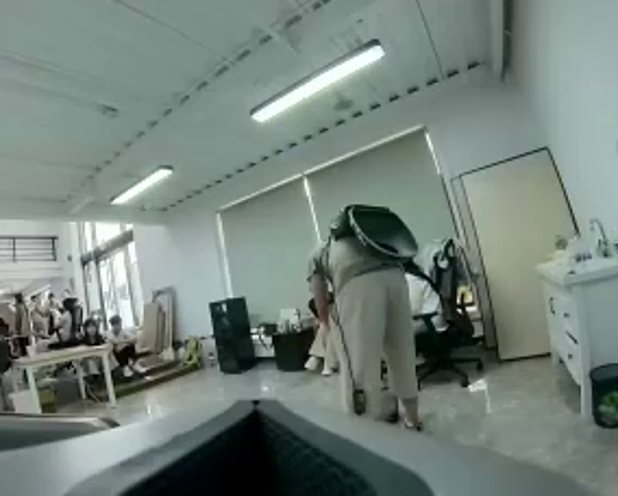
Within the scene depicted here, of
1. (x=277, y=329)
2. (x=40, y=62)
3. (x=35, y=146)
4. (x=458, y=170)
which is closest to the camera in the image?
(x=40, y=62)

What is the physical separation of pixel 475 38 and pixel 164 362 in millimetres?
6278

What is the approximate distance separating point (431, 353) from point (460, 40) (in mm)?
3050

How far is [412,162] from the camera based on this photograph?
160.29 inches

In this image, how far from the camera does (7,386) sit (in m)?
2.91

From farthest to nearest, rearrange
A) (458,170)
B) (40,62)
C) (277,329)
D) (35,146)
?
(277,329) > (458,170) > (35,146) > (40,62)

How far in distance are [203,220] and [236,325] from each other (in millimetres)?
1904

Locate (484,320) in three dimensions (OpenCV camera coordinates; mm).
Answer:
(1892, 778, 3387)

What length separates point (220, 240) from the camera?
5.39 m

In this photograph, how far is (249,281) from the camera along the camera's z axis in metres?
5.17

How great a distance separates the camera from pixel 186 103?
2.81 metres

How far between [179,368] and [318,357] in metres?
2.50

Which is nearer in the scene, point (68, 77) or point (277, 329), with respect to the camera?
point (68, 77)

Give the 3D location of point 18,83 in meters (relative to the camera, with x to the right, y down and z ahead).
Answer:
(-2.234, -1.307, 1.790)

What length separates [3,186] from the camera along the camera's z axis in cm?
310.2

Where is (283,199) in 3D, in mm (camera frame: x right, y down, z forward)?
(-369, -739, 4911)

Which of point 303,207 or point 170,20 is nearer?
point 170,20

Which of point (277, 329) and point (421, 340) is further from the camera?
point (277, 329)

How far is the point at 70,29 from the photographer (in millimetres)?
1573

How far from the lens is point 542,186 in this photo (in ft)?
9.49

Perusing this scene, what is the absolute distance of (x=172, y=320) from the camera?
574.0 centimetres

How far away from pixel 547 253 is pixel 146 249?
6253mm

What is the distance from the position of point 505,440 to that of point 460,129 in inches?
128.16
